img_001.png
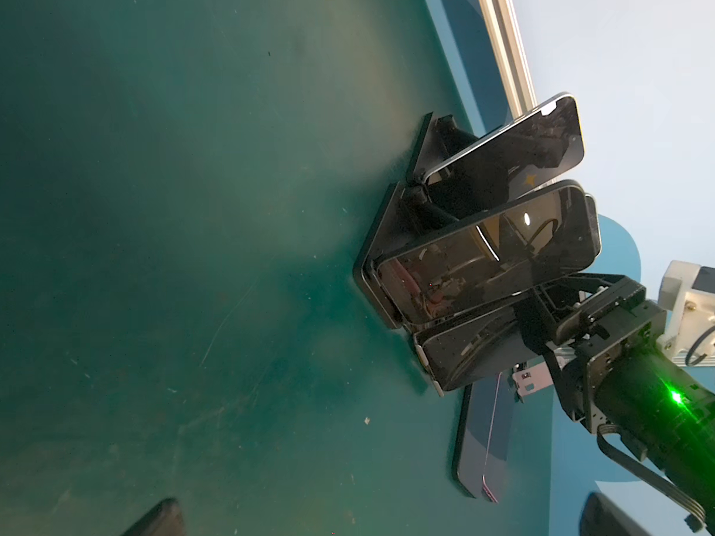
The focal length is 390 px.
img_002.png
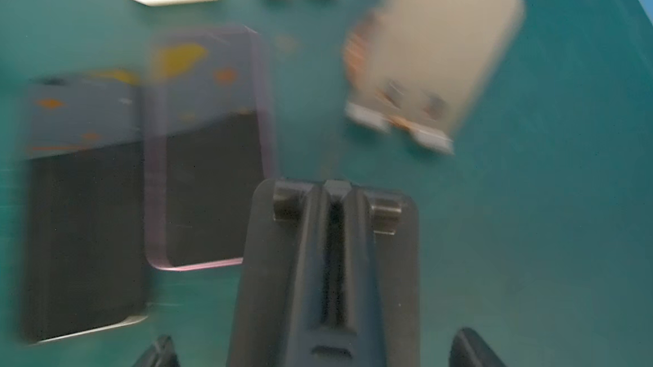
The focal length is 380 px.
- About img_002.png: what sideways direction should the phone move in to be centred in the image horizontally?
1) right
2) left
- 1) right
